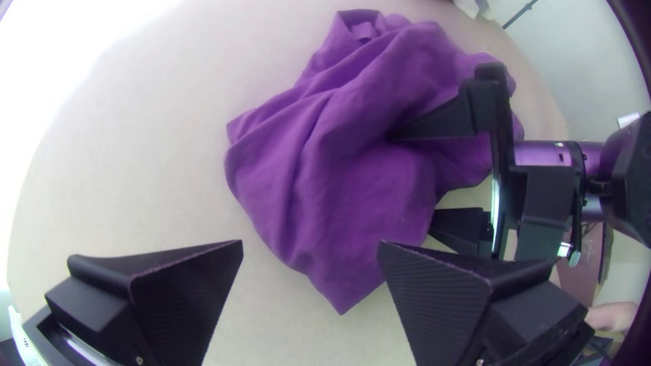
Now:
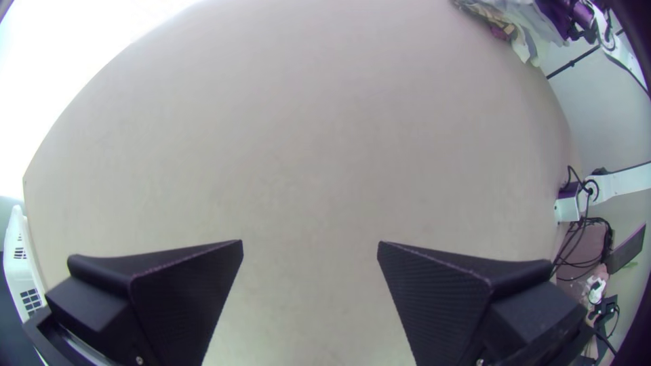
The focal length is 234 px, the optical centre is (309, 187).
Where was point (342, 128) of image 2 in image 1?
[219, 202]
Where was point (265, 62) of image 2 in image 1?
[132, 141]
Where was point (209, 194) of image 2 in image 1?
hidden
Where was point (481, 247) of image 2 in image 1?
hidden
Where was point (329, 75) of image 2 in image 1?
[196, 134]
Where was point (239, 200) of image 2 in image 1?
hidden
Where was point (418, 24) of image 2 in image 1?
[314, 13]
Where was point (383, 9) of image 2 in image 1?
[264, 11]
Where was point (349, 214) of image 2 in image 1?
[252, 300]
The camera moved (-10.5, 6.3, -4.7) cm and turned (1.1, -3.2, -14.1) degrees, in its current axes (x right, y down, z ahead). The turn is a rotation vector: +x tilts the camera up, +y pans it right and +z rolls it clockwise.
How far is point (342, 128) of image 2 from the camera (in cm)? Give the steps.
In image 1: (219, 202)
Lens distortion: small
Corrected for the turn = (219, 202) rotated by (-1.1, 3.2, 14.1) degrees = (232, 186)
Disparity in x = 232 − 342 = -110 px
Pixels from centre = 232 − 309 = -77 px
Depth = (focal length × move right − pixels from centre × move ahead) ÷ disparity = (234 × (-10.5) − (-77) × (-4.7)) ÷ (-110) = (-2457 − 361.9) ÷ (-110) = -2818.9 ÷ (-110) = 25.6 cm
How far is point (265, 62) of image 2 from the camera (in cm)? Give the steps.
In image 1: (132, 141)
Lens distortion: too large to triangulate
Estimated depth ≈ 25.1 cm
